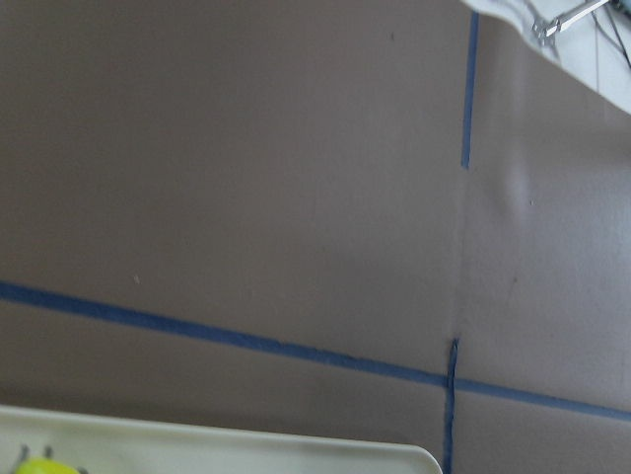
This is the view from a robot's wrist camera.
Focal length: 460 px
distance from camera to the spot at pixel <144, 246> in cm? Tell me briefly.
Around 30.8cm.
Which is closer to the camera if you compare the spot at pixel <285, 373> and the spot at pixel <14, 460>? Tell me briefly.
The spot at pixel <14, 460>, by the look of it.
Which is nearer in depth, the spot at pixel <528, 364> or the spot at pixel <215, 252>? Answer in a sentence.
The spot at pixel <215, 252> is closer.
